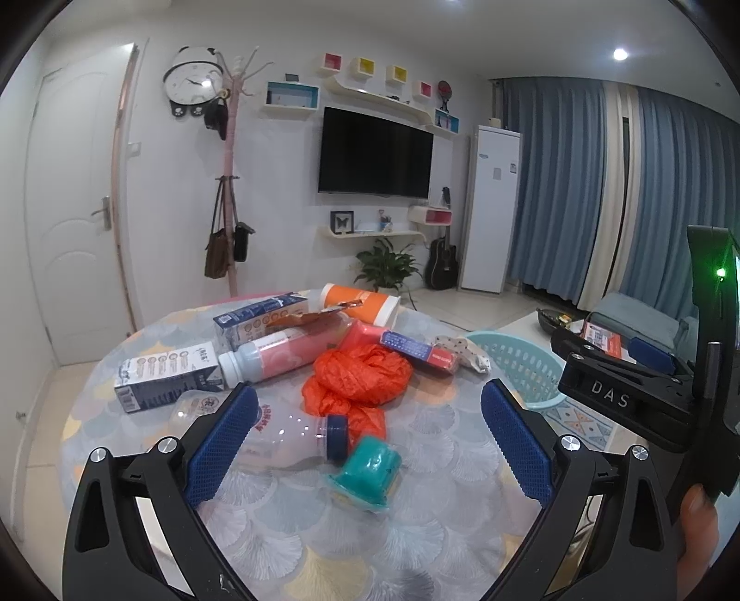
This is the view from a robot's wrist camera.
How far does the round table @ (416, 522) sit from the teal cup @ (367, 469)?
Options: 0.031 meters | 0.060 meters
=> 0.060 meters
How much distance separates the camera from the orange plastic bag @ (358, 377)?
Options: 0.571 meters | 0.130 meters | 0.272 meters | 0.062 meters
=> 0.272 meters
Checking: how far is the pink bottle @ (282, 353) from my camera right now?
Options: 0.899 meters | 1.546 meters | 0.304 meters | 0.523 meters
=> 0.304 meters
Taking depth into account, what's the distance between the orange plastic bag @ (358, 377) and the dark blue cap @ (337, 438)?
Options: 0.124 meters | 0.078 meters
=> 0.078 meters
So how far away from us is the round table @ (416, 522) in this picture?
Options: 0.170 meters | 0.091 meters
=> 0.170 meters
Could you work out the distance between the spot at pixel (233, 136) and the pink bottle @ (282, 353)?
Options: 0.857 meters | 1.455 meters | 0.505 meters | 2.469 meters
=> 1.455 meters
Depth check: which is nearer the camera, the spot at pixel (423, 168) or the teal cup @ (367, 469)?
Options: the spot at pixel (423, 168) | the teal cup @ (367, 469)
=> the teal cup @ (367, 469)
